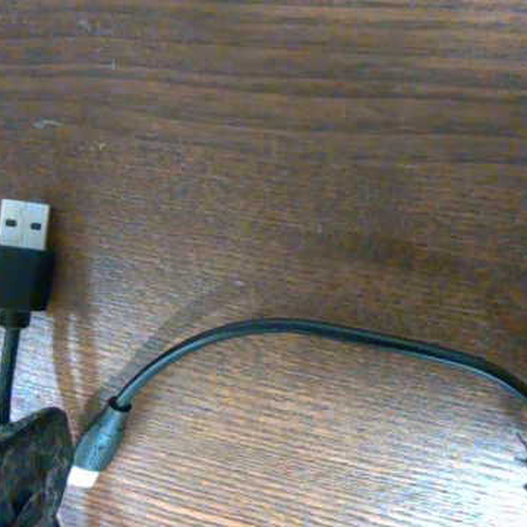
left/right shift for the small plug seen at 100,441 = Left by 2.2 in.
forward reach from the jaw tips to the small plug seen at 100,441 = 1.0 in.
